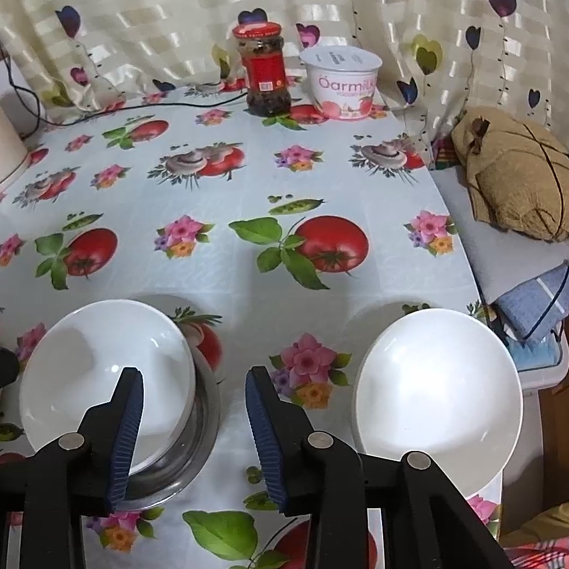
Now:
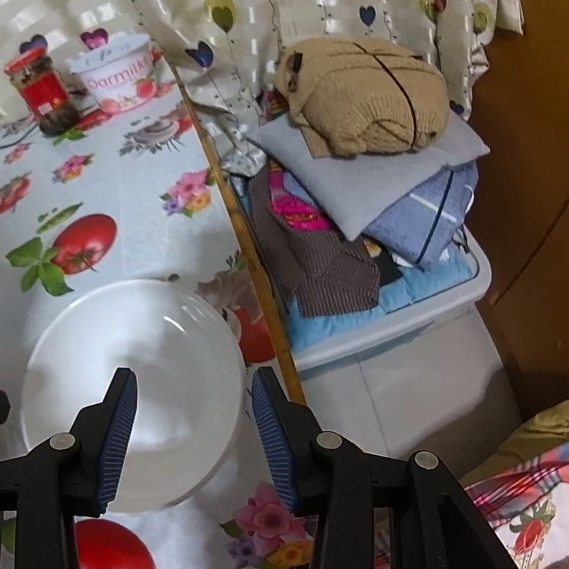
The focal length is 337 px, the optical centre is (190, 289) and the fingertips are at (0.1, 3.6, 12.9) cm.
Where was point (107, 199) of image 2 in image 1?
[351, 207]
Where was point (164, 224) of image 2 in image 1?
[413, 254]
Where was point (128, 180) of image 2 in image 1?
[367, 194]
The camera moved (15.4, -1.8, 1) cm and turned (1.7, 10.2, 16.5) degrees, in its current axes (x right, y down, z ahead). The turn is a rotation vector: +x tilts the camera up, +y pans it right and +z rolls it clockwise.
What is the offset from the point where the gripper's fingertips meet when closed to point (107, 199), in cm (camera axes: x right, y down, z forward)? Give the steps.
Match in image 1: (351, 207)
Lens distortion: too large to triangulate
Depth by eye ≈ 30.5 cm
Right of the camera ≈ -7.9 cm
Down from the camera ≈ -8.5 cm
Offset = (right, down, depth) - fingertips = (-7.9, -8.5, 30.5) - (0.1, 3.6, 12.9) = (-8.0, -12.1, 17.6) cm
Between the fingers? no
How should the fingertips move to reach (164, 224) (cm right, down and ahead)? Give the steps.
Match in image 1: (413, 254)
Lens distortion: too large to triangulate
Depth by eye ≈ 26.7 cm
Right of the camera = (x - centre x) · depth / focal length = (164 - 190) · 26.7 / 337 = -2.1 cm
Down from the camera = (y - centre y) · depth / focal length = (224 - 289) · 26.7 / 337 = -5.1 cm
Offset = (right, down, depth) - fingertips = (-2.1, -5.1, 26.7) - (0.1, 3.6, 12.9) = (-2.2, -8.7, 13.8) cm
Between the fingers? no
